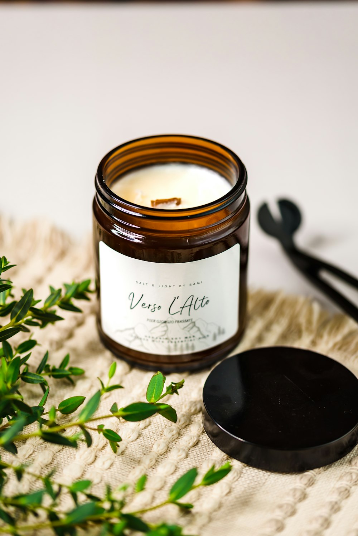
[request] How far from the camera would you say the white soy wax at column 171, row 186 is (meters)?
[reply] 0.502 meters
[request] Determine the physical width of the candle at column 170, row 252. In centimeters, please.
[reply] 7.0 centimeters
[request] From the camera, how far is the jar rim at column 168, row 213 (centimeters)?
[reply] 44.9 centimeters
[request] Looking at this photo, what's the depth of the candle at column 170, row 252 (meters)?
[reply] 0.457 meters
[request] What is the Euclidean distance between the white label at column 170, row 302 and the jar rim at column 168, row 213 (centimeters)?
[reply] 4.4 centimeters
